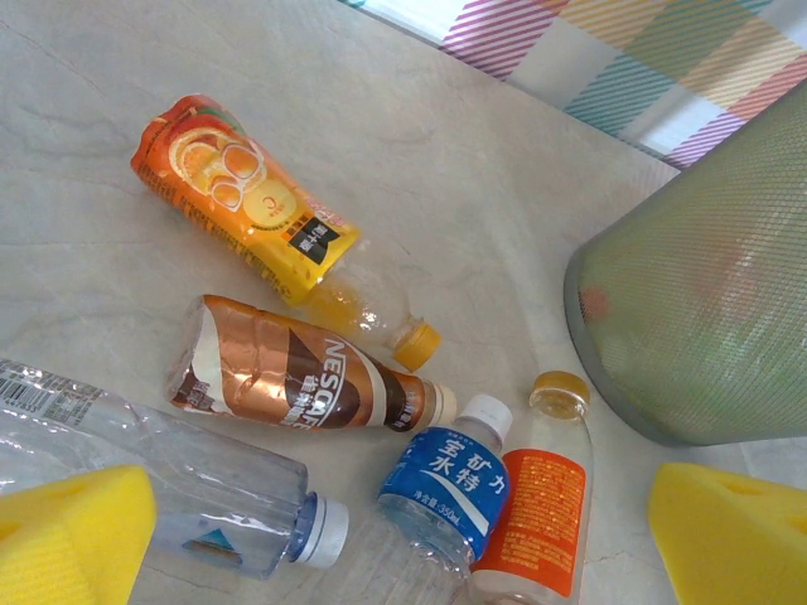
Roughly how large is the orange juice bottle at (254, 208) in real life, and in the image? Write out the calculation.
True span ≈ 20.2 cm
Endpoints: (154, 120), (427, 359)
Apparent span = √((427 - 154)² + (359 - 120)²) = 363 px
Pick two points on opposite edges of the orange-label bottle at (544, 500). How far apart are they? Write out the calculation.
True span ≈ 7.5 cm
Endpoints: (523, 576), (557, 454)
Apparent span = √((557 - 523)² + (576 - 454)²) = 127 px
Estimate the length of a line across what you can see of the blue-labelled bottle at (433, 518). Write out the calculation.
True span ≈ 5.9 cm
Endpoints: (383, 486), (482, 551)
Apparent span = √((482 - 383)² + (551 - 486)²) = 118 px
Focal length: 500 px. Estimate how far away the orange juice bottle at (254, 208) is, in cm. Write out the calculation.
Depth = focal length · true span / apparent span = 500 · 20.2 / 363 = 27.8 cm
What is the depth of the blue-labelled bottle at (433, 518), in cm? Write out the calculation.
Depth = focal length · true span / apparent span = 500 · 5.9 / 118 = 25.0 cm
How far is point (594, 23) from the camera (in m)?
0.49
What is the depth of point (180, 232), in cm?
30.4
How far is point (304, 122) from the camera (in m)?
0.38
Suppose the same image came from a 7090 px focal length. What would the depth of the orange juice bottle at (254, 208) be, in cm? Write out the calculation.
Depth = focal length · true span / apparent span = 7090 · 20.2 / 363 = 394.5 cm
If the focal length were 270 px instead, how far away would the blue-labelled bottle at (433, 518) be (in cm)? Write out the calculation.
Depth = focal length · true span / apparent span = 270 · 5.9 / 118 = 13.5 cm
